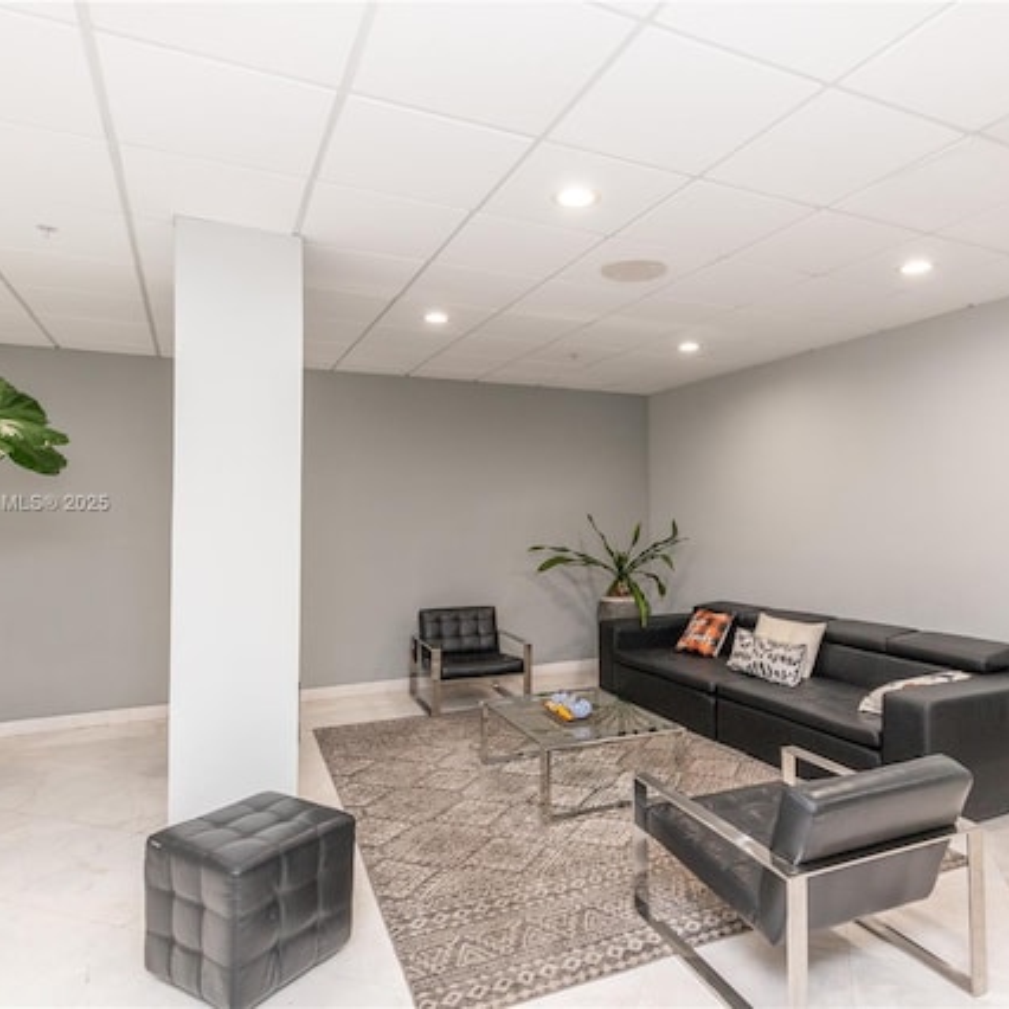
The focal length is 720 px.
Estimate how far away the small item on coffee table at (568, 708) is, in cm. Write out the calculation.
Edges: (544, 707), (593, 707)
Physical size ≈ 29.4 cm
Size in the image = 593 - 544 = 49 px
Depth = focal length · physical size / size in the image = 720 · 29.4 / 49 = 432.0 cm
